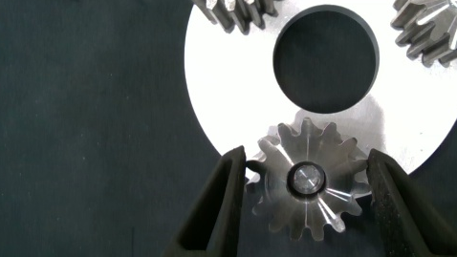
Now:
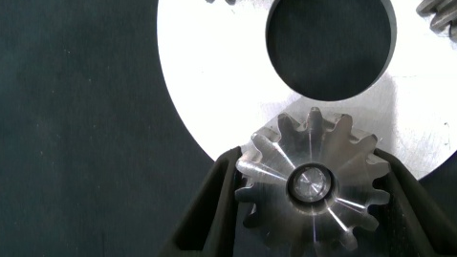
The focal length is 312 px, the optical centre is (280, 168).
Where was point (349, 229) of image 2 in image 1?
[338, 214]
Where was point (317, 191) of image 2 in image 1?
[313, 185]
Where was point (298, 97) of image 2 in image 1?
[298, 110]
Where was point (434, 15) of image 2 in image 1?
[409, 46]
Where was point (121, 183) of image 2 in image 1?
[150, 184]
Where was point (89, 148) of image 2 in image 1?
[124, 154]
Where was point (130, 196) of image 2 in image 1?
[157, 195]
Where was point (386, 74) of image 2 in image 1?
[370, 93]
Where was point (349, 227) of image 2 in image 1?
[338, 213]
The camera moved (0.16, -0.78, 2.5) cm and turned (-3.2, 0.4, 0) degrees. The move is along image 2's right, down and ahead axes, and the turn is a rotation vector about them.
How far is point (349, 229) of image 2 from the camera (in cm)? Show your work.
Match in image 1: (338, 214)
Lens distortion: small
Corrected for the turn = (338, 214) rotated by (3.2, -0.4, 0) degrees = (335, 196)
Shift in y = 196 − 229 = -33 px
Pixels from centre = 196 − 168 = 28 px
Depth = (focal length × move down − pixels from centre × move ahead) ÷ shift = (312 × (-0.78) − 28 × 2.5) ÷ (-33) = (-243.36 − 70) ÷ (-33) = -313.36 ÷ (-33) = 9.5 cm
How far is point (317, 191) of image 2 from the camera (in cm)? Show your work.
Match in image 1: (313, 185)
Lens distortion: small
Corrected for the turn = (313, 185) rotated by (3.2, -0.4, 0) degrees = (311, 168)
Shift in y = 168 − 191 = -23 px
Pixels from centre = 168 − 168 = 0 px
Depth = (focal length × move down − pixels from centre × move ahead) ÷ shift = (312 × (-0.78) − 0 × 2.5) ÷ (-23) = (-243.36 − 0) ÷ (-23) = -243.36 ÷ (-23) = 10.6 cm
